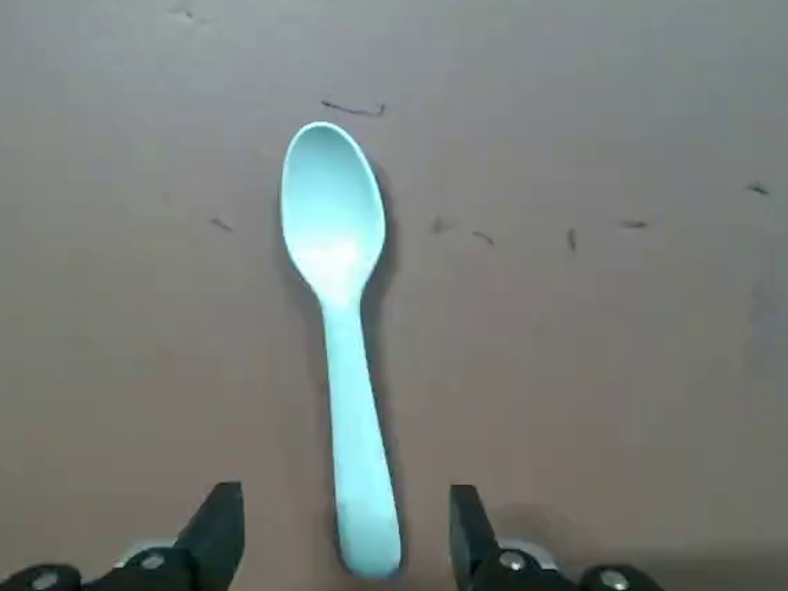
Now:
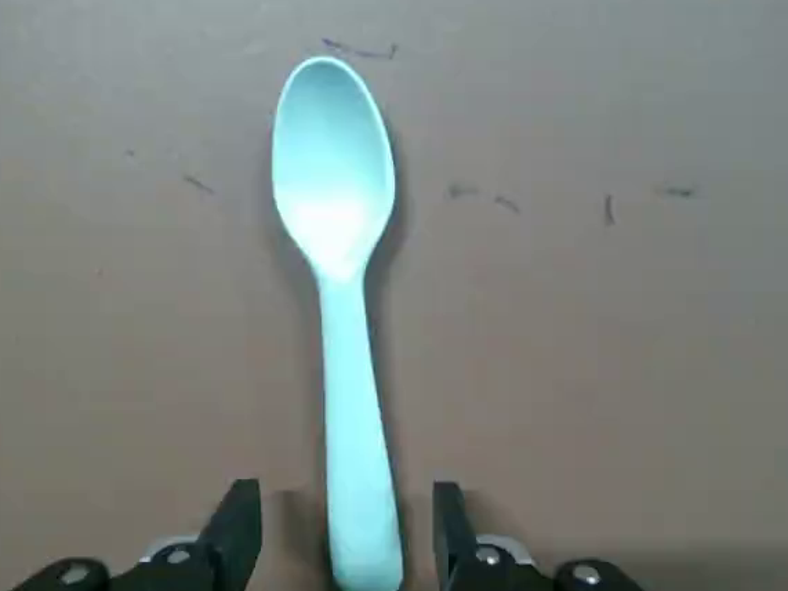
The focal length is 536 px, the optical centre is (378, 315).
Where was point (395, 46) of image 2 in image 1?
[384, 105]
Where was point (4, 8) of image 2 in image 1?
[58, 78]
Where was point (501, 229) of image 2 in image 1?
[478, 260]
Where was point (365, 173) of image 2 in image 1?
[358, 214]
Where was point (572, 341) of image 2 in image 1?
[541, 356]
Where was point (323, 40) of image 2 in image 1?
[323, 103]
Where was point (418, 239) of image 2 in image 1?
[407, 268]
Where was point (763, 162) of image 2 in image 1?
[709, 199]
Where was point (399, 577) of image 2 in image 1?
[398, 555]
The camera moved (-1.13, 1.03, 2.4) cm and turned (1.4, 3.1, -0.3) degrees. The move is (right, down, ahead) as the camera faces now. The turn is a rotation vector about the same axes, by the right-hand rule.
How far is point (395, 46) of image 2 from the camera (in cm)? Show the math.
Match in image 1: (384, 105)
Lens distortion: small
With the camera's turn undone = (384, 105) rotated by (-1.4, -3.1, 0.3) degrees = (356, 120)
Parallax in y = 120 - 46 = 74 px
Pixels from centre = 120 - 315 = -195 px
Depth = (focal length · move down - pixels from centre · move ahead) / parallax = (536 · 1.03 - (-195) · 2.4) / 74 = (552.08 - (-468)) / 74 = 1020.08 / 74 = 13.8 cm
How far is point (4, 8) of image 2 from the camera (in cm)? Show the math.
Match in image 1: (58, 78)
Lens distortion: small
With the camera's turn undone = (58, 78) rotated by (-1.4, -3.1, 0.3) degrees = (22, 84)
Parallax in y = 84 - 8 = 76 px
Pixels from centre = 84 - 315 = -231 px
Depth = (focal length · move down - pixels from centre · move ahead) / parallax = (536 · 1.03 - (-231) · 2.4) / 76 = (552.08 - (-554.4)) / 76 = 1106.48 / 76 = 14.6 cm
